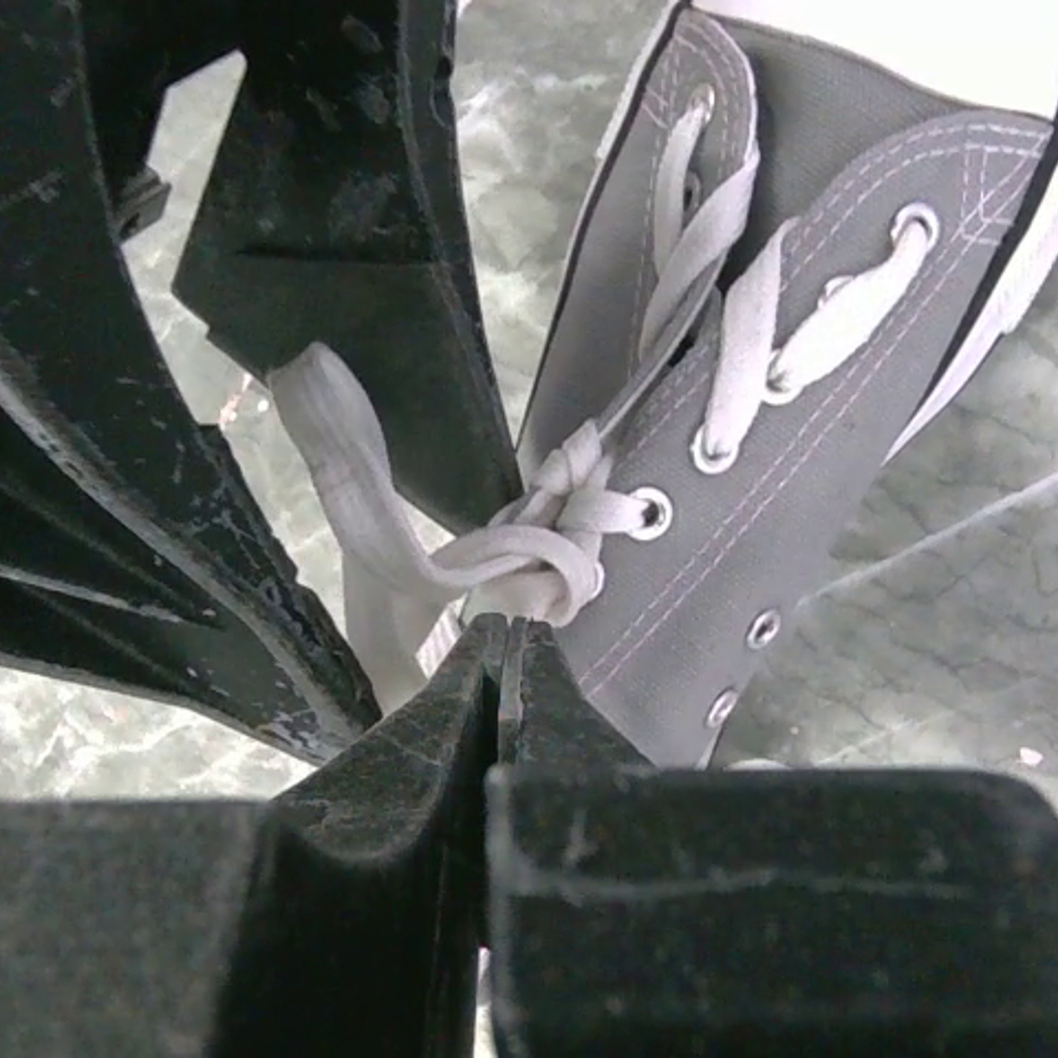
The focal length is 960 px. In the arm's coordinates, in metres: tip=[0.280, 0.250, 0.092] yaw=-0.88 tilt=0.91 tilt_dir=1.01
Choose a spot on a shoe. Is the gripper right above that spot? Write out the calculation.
Shoe: pixel (854, 148)
Going straight down, the gripper lands at: (663, 596)
Gap right in the image ≈ 0.048 m
Gap up in the image ≈ 0.081 m
Image right, in the arm's axes = (cos(yaw), sin(yaw)) = (cos(-0.88), sin(-0.88)) = (0.637, -0.771)
Image up, in the arm's axes = (-sin(yaw), cos(yaw)) = (0.771, 0.637)
Move = gap right × image right + gap up × image up = 0.048 × (0.637, -0.771) + 0.081 × (0.771, 0.637) = (0.093, 0.015) m
New position = tip + move = (0.280, 0.250) + (0.093, 0.015) = (0.373, 0.265) m
Distance to move = √(0.093² + 0.015²) = 0.094 m
Lined up (within 0.02 m)? 0.094 ≥ 0.02, so no
